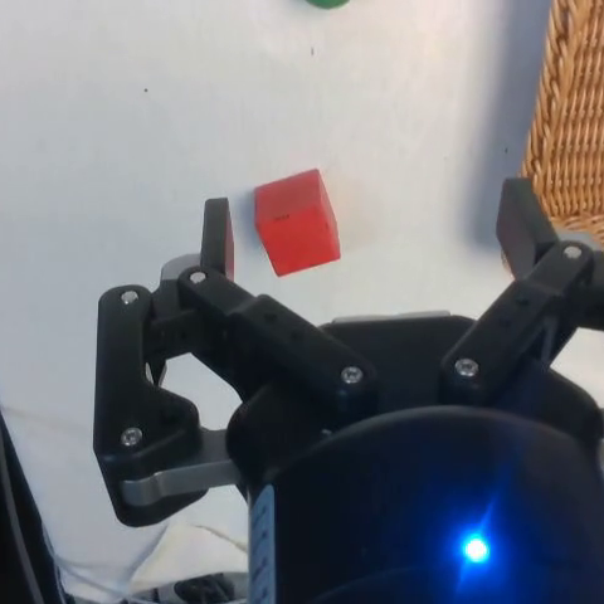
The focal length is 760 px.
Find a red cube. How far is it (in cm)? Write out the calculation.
Pixel: (298, 223)
Edge pixels: (281, 179), (309, 267)
Apparent size = √((309 - 281)² + (267 - 179)²) = 92 px
Real size ≈ 6.7 cm
Depth = focal length × real size / apparent size = 760 × 6.7 / 92 = 55.3 cm
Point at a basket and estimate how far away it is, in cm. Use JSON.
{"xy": [602, 139], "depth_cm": 52.0}
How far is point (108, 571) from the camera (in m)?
0.893
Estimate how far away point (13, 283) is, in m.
0.621
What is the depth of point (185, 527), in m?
0.826
